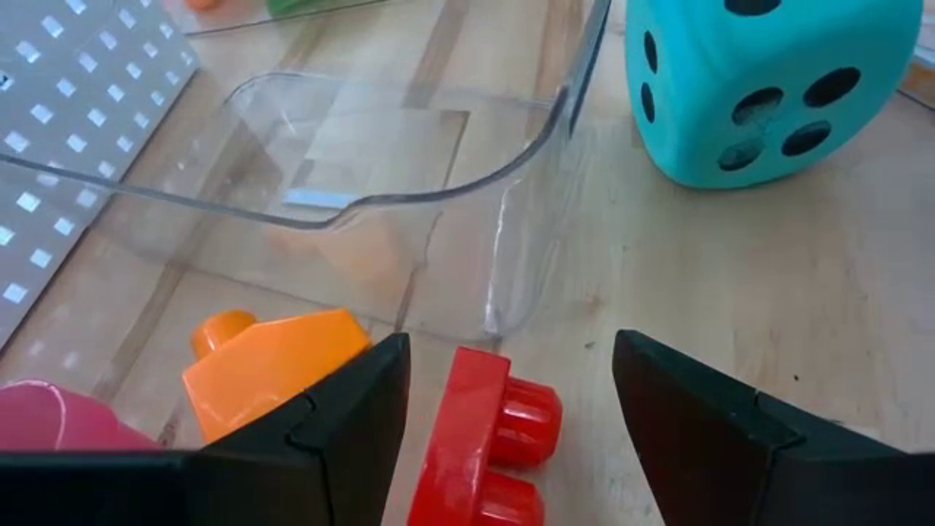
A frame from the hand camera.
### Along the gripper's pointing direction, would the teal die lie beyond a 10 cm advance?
No

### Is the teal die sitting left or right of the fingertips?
Right

